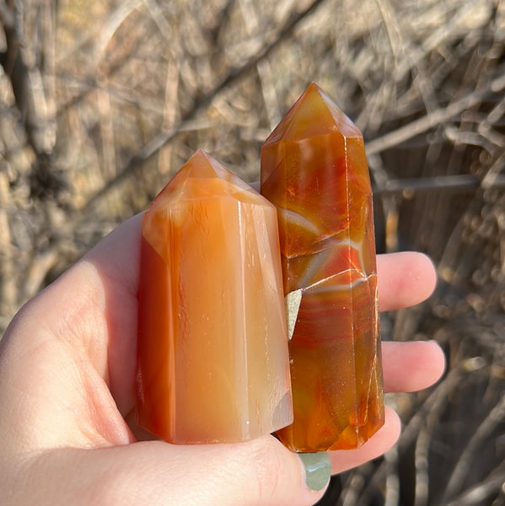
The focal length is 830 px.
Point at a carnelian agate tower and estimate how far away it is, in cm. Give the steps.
Position in the image: (327, 273)
Edge pixels: (312, 83), (340, 448)
Size in pixels = √((340 - 312)² + (448 - 83)²) = 366 px
Real size ≈ 9.4 cm
Depth = focal length × real size / size in pixels = 830 × 9.4 / 366 = 21.3 cm
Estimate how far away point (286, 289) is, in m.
0.22
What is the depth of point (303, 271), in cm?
21.5
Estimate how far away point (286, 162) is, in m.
0.21
